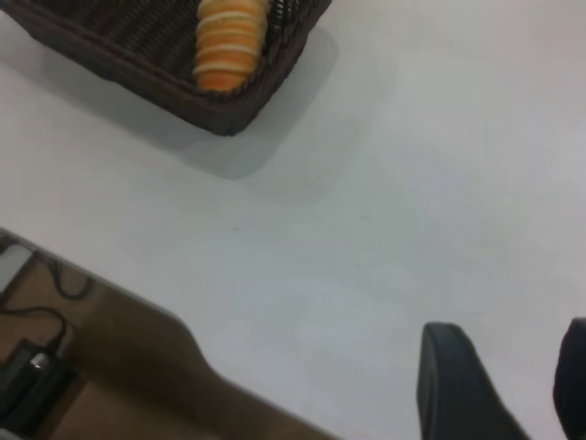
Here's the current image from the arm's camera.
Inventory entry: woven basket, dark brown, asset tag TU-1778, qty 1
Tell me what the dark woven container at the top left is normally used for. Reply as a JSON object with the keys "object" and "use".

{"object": "basket", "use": "holding or carrying items"}

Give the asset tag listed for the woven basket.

TU-1778

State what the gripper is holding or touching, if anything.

Nothing

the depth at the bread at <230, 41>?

17.7in.

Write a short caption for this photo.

Bread in a dark basket on a white table

